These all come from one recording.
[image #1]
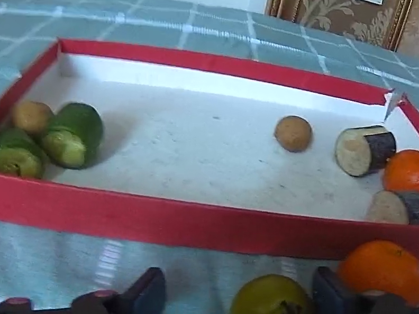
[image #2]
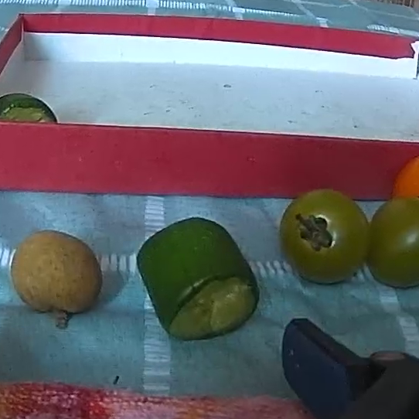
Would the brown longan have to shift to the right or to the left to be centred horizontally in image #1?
left
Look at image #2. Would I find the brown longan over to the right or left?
left
